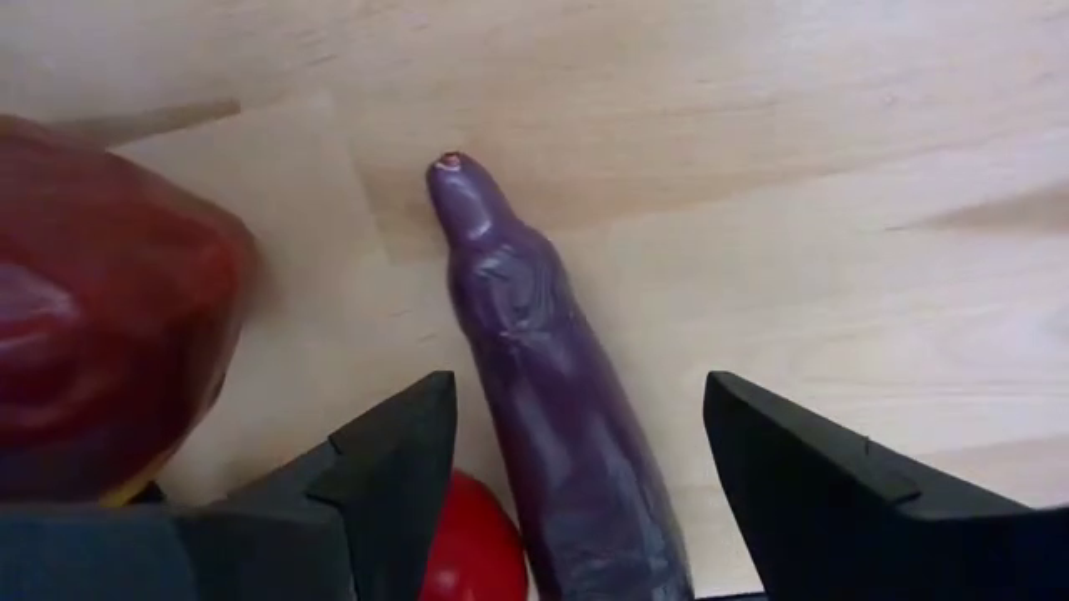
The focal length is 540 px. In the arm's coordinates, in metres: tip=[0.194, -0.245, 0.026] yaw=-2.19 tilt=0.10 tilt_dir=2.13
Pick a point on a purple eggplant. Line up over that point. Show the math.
Purple eggplant: at (543, 384)
Where the gripper would land: (586, 375)
Error right in the image ~ -0.009 m
Error up in the image ~ -0.001 m
Image right, in the arm's axes = (cos(yaw), sin(yaw)) = (cos(-2.19), sin(-2.19)) = (-0.580, -0.814)
Image up, in the arm's axes = (-sin(yaw), cos(yaw)) = (0.814, -0.580)
Move = error right * image right + error up * image up = -0.009 * (-0.580, -0.814) + (-0.001) * (0.814, -0.580) = (0.004, 0.008) m
Target = tip + move = (0.194, -0.245) + (0.004, 0.008) = (0.198, -0.237) m
Distance to move = sqrt(0.004**2 + 0.008**2) = 0.009 m
Lined up before the move (within 0.02 m)? 0.009 < 0.02, so yes
